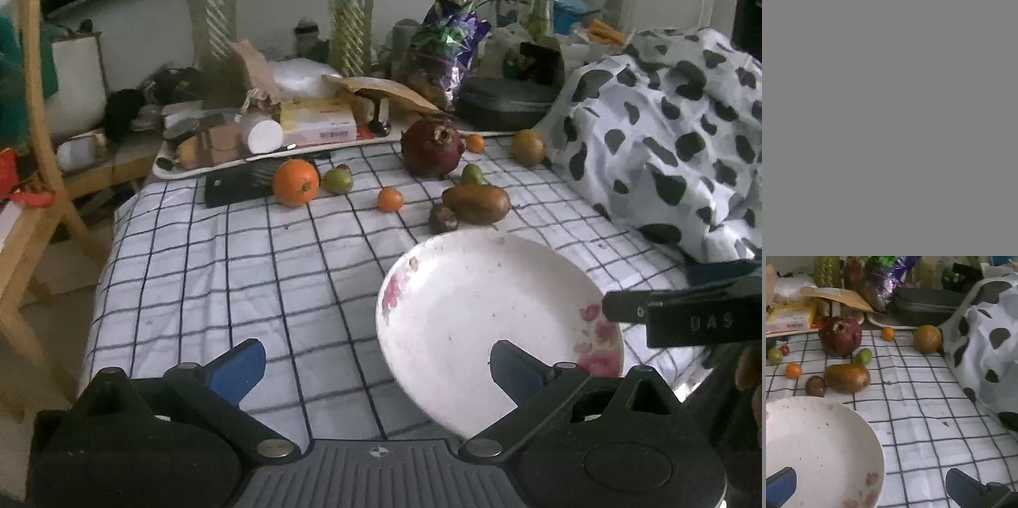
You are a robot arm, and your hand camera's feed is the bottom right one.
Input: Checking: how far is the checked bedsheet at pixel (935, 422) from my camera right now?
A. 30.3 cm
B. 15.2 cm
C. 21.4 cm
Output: A. 30.3 cm
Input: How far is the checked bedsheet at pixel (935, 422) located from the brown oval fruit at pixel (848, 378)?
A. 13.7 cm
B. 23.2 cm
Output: A. 13.7 cm
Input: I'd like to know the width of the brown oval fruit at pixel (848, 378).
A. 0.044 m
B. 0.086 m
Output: A. 0.044 m
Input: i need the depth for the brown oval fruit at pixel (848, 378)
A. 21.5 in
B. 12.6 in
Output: B. 12.6 in
